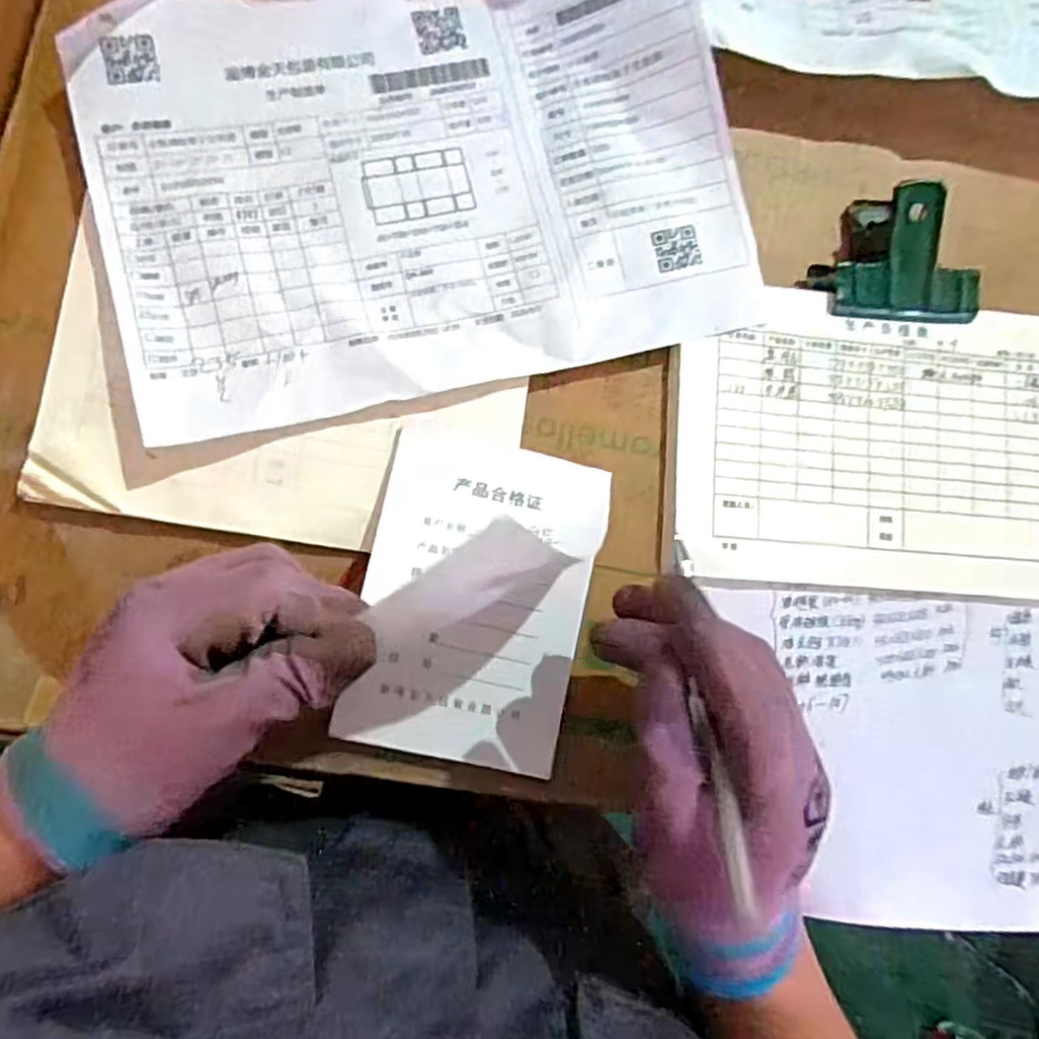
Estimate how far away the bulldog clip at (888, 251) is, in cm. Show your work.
Endpoints: (795, 282), (980, 281)
Real span ~ 9.1 cm
Apparent span = sqrt((980 - 795)**2 + (282 - 281)**2) = 185 px
Focal length ~ 710 px
Distance from the camera = focal length * real span / apparent span = 710 * 9.1 / 185 = 34.9 cm
